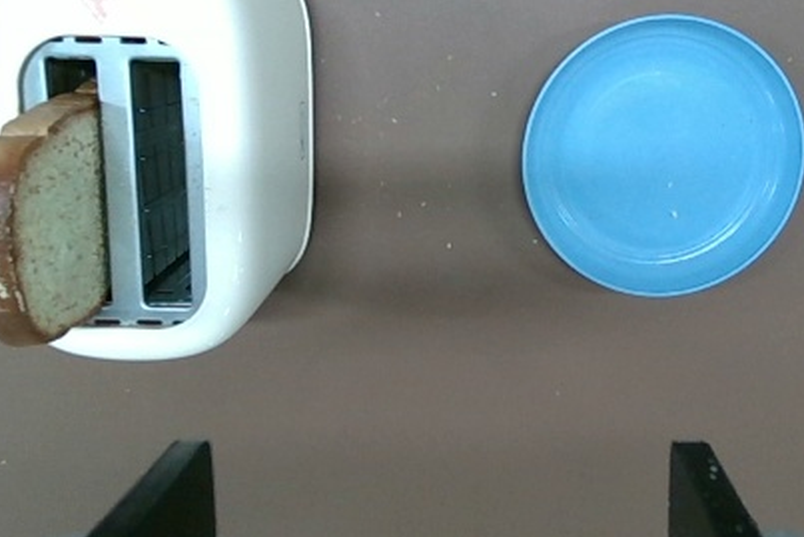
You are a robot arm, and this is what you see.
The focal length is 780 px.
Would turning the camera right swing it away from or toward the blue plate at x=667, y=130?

toward

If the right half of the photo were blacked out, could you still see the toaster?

yes

